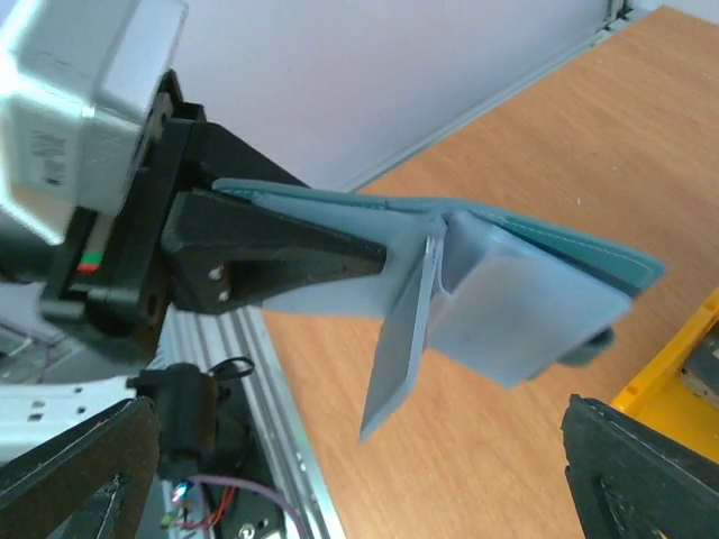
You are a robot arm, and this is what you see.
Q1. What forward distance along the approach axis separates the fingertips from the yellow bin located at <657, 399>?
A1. 21.6 centimeters.

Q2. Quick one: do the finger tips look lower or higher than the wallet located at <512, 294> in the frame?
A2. Lower.

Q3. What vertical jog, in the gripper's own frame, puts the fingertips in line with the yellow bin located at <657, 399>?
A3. 19.1 centimeters down.

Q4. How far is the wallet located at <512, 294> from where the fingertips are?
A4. 8.9 centimeters.

